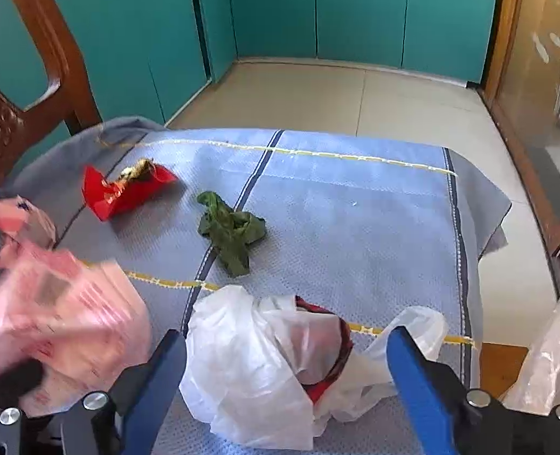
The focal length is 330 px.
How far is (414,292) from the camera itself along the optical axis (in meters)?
0.185

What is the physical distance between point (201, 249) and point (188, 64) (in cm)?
122.1

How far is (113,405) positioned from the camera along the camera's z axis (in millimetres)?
67

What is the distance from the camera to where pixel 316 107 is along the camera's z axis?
124.2cm

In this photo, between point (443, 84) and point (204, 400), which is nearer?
point (204, 400)

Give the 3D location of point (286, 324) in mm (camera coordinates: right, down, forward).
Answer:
(2, 35, 116)

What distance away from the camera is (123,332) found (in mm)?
135

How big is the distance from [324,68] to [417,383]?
5.465 ft

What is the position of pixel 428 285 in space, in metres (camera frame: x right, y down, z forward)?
(0.091, 0.035, 0.186)

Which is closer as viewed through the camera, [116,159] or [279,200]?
[279,200]

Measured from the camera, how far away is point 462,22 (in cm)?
115.5

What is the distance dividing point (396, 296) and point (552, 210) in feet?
2.917

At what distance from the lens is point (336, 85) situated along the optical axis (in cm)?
137.2

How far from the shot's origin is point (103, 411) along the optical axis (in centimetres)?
6.3

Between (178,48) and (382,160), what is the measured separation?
1.134 m

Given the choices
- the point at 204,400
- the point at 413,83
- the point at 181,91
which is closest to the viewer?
the point at 204,400

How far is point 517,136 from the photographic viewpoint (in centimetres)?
98.0

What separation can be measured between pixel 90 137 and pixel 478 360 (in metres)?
0.406

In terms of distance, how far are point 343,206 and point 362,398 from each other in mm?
145

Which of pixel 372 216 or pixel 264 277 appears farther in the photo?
pixel 372 216

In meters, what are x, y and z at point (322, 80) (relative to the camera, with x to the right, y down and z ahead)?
(0.191, -0.683, 1.417)

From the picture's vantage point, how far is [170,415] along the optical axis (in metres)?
0.148

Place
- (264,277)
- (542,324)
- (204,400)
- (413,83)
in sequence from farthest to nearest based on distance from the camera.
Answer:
1. (413,83)
2. (542,324)
3. (264,277)
4. (204,400)
